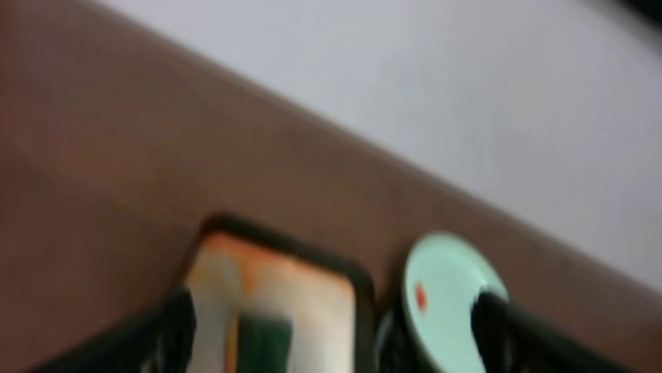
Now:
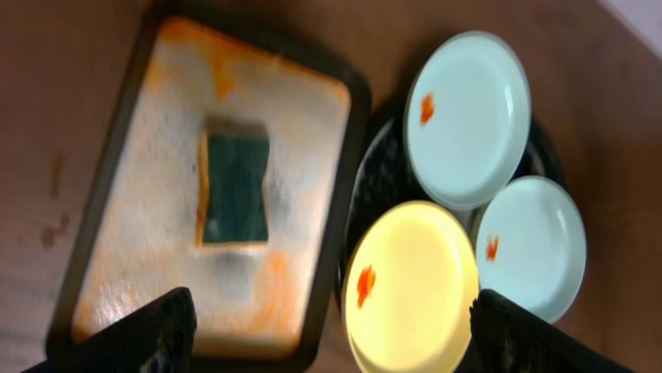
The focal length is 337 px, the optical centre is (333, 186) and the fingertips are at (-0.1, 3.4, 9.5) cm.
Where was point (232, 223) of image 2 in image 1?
out of view
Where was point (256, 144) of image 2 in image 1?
[279, 333]
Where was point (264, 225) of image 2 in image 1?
out of view
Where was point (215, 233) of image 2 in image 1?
out of view
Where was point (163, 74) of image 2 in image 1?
[201, 275]
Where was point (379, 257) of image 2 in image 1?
out of view
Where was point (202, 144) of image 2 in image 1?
[231, 332]
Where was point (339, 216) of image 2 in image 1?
out of view
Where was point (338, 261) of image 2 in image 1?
out of view
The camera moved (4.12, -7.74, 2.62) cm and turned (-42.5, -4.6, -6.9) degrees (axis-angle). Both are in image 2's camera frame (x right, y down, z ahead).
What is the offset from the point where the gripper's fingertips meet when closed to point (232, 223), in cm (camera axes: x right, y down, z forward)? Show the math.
Same point in image 1: out of view, so can't triangulate
Depth by eye ≈ 26.2 cm
Right of the camera = (x − centre x) × depth / focal length = (232 − 333) × 26.2 / 337 = -7.9 cm
Down from the camera = (y − centre y) × depth / focal length = (223 − 186) × 26.2 / 337 = 2.9 cm
Offset = (right, down, depth) − fingertips = (-7.9, 2.9, 26.2) − (-0.1, 3.4, 9.5) = (-7.8, -0.5, 16.7) cm
Is that point where the fingertips would close? no
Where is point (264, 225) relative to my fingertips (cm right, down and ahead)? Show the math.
Same point in image 1: out of view, so can't triangulate
Depth by eye ≈ 27.3 cm
Right of the camera = (x − centre x) × depth / focal length = (264 − 333) × 27.3 / 337 = -5.6 cm
Down from the camera = (y − centre y) × depth / focal length = (225 − 186) × 27.3 / 337 = 3.2 cm
Offset = (right, down, depth) − fingertips = (-5.6, 3.2, 27.3) − (-0.1, 3.4, 9.5) = (-5.5, -0.2, 17.8) cm
Is that point where the fingertips would close? no
